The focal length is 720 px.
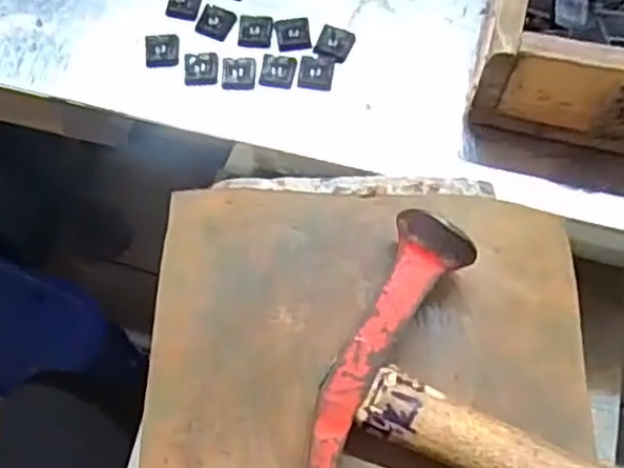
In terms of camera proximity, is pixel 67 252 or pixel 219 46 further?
pixel 67 252

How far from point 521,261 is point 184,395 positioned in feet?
0.52

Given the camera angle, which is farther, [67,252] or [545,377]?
[67,252]

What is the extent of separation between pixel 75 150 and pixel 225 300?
0.74m

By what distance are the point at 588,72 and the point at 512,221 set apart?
0.08 m

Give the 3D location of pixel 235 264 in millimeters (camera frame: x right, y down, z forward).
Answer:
(-34, 14, 319)

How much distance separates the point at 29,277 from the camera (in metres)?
0.98

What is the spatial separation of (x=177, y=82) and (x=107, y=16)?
65mm

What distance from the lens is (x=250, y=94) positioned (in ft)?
1.31

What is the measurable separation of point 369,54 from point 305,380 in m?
0.20

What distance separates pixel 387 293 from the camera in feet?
0.95

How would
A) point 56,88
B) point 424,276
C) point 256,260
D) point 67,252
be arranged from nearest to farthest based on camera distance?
point 424,276 → point 256,260 → point 56,88 → point 67,252

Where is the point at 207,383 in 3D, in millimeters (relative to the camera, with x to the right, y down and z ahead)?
(-44, 63, 299)

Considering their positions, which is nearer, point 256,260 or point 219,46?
point 256,260

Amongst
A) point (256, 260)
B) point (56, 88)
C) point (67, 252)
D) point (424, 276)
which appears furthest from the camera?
point (67, 252)

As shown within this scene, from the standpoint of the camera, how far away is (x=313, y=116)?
0.40m

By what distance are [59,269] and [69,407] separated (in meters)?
0.52

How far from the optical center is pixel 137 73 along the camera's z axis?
404mm

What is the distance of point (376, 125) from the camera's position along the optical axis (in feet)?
1.32

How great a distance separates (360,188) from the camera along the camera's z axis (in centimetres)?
34.0

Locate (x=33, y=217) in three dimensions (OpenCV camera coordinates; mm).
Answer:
(-398, -24, 1002)

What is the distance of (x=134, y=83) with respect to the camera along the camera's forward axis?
0.40 meters

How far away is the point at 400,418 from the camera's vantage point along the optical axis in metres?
0.28
